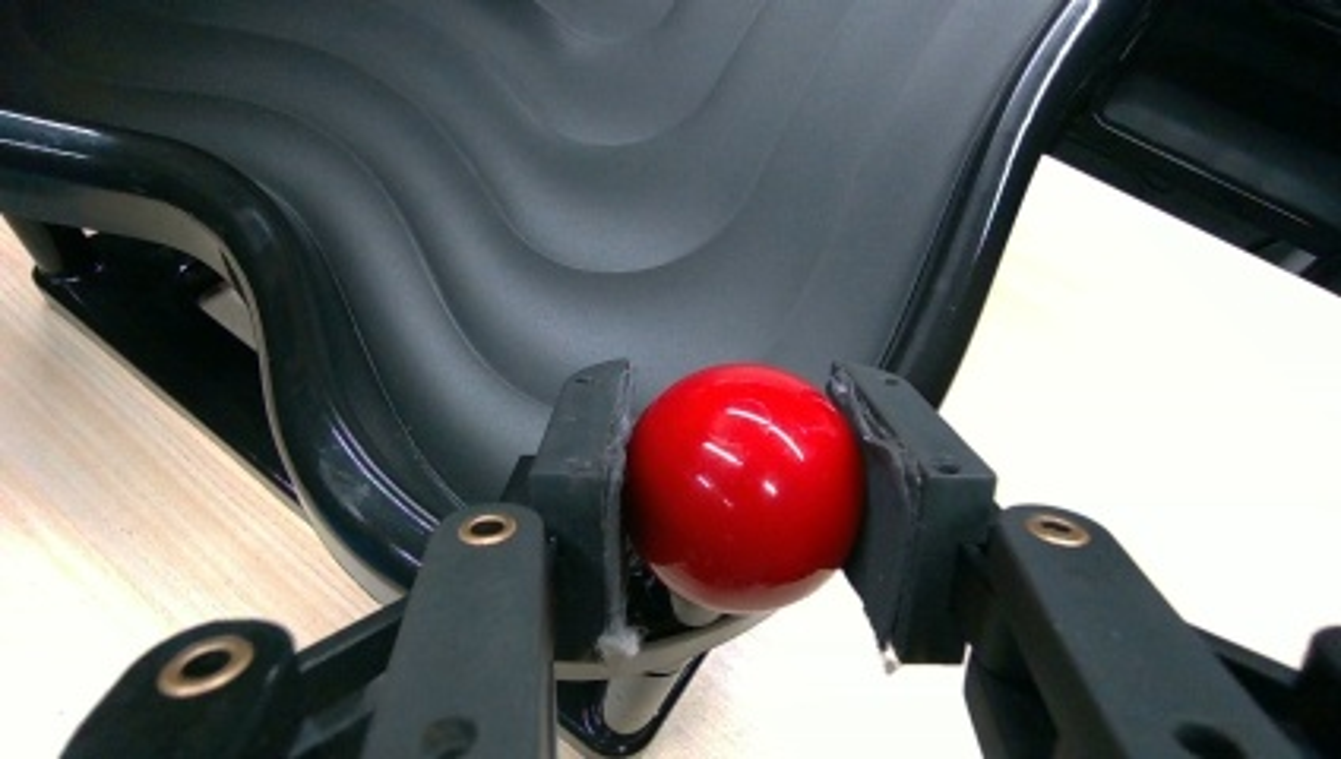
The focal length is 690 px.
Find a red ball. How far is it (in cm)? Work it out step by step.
Pixel: (741, 488)
Edges: (743, 365), (743, 611)
Size in the image = 611 − 365 = 246 px
Actual size ≈ 3.2 cm
Depth = focal length × actual size / size in the image = 690 × 3.2 / 246 = 9.0 cm
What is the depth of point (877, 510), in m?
0.083
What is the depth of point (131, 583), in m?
0.196
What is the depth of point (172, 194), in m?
0.123
